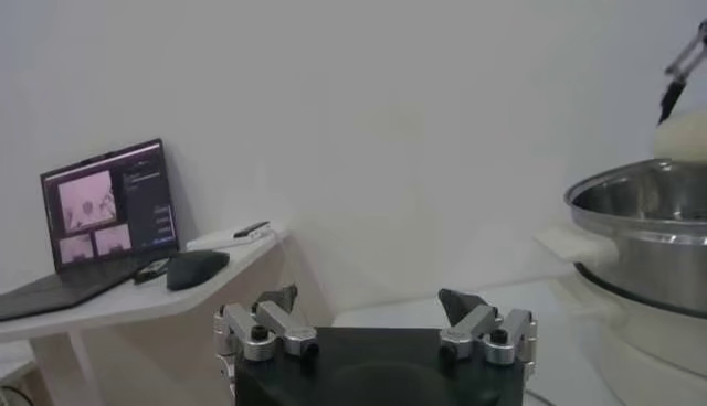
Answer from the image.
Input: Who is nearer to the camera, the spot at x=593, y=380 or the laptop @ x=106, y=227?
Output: The spot at x=593, y=380.
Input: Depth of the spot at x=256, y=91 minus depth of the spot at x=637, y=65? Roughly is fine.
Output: 14 cm.
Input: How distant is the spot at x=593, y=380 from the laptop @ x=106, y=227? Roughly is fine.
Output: 95 cm.
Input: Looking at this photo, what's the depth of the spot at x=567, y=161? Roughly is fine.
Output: 63 cm.
